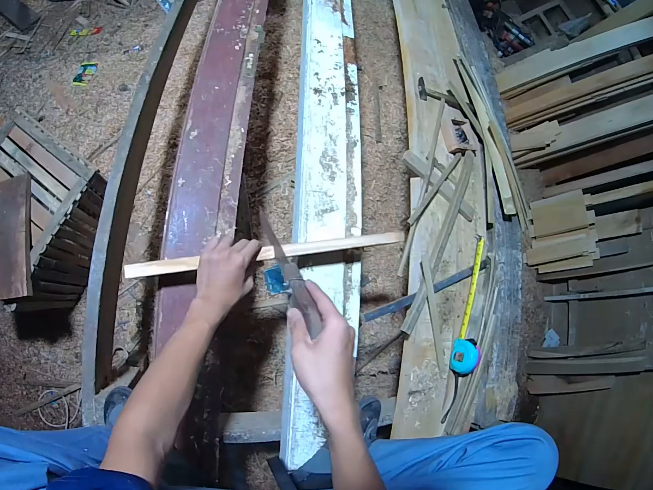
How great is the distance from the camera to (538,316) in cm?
172.9

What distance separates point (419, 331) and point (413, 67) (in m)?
0.721

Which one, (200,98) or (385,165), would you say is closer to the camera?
(200,98)

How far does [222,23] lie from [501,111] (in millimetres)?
902

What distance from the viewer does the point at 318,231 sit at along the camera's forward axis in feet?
2.117

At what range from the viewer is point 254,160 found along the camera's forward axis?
1.069 meters

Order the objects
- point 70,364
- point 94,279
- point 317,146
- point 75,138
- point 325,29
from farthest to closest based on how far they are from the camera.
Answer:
point 75,138 → point 70,364 → point 325,29 → point 317,146 → point 94,279

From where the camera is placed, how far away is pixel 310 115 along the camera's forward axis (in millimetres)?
686

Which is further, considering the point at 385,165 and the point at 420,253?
the point at 385,165

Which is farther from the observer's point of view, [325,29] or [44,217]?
[325,29]

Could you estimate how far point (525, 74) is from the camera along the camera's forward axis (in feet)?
5.418

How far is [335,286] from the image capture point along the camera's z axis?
0.650 metres

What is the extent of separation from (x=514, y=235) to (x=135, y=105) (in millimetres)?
1031

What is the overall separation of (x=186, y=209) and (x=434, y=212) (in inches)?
21.93

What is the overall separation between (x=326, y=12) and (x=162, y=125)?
70.9 centimetres

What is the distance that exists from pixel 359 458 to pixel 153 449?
0.701ft

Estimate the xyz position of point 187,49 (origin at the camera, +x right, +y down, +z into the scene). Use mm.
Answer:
(-568, -844, 1173)

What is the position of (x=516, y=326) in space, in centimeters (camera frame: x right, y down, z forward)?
(54.3, 22.4, 82.5)

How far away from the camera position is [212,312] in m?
0.454

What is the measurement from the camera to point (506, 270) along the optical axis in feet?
2.783

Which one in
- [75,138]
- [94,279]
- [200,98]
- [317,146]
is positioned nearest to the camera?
[94,279]

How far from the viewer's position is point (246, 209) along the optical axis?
1067mm

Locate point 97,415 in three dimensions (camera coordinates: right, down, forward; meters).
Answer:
(-0.430, 0.333, 0.475)
